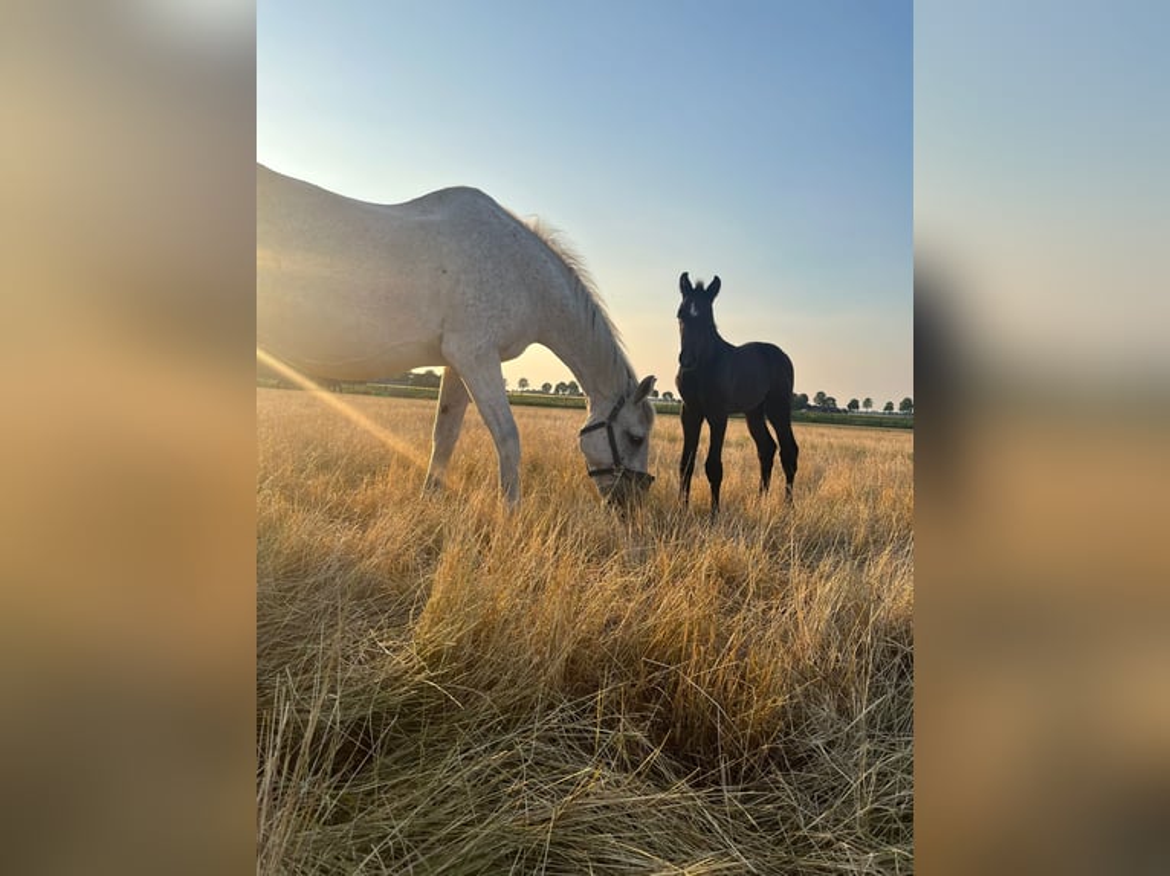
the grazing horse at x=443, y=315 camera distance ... 3.41 m
